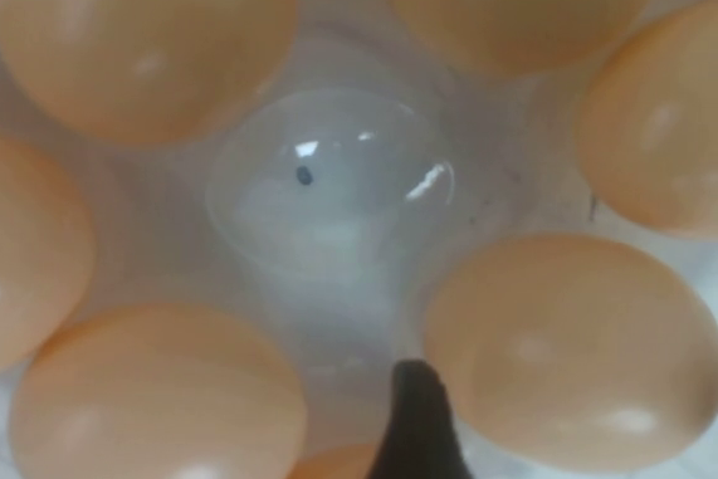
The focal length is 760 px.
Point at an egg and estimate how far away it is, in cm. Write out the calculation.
Position in the image: (568, 352)
Edges: (570, 234), (570, 469)
Size in pixels = 469 - 234 = 235 px
True size ≈ 4.1 cm
Distance = focal length · true size / size in pixels = 760 · 4.1 / 235 = 13.3 cm
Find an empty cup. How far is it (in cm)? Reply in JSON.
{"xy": [328, 187], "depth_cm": 15.7}
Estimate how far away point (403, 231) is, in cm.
16.0
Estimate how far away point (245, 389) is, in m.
0.131
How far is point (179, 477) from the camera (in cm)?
12.5
